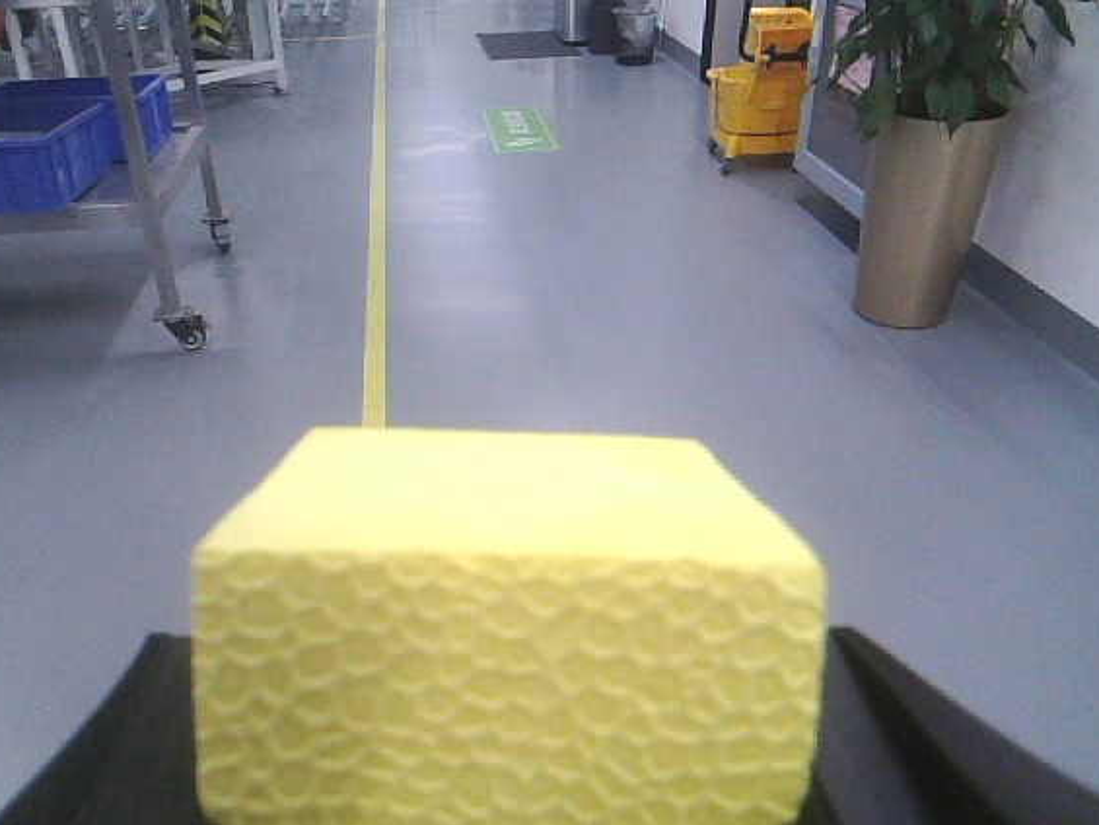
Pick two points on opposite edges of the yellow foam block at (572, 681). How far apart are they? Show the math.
Actual size ~ 5.5 cm
Endpoints: (193, 681), (821, 681)
Size in the image = 821 - 193 = 628 px
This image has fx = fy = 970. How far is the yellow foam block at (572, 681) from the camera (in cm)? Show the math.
Distance = focal length * actual size / size in the image = 970 * 5.5 / 628 = 8.5 cm
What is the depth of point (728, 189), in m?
3.422
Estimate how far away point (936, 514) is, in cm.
180.4
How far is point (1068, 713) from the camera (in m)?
1.396
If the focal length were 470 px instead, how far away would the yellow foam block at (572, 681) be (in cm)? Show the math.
Distance = focal length * actual size / size in the image = 470 * 5.5 / 628 = 4.1 cm
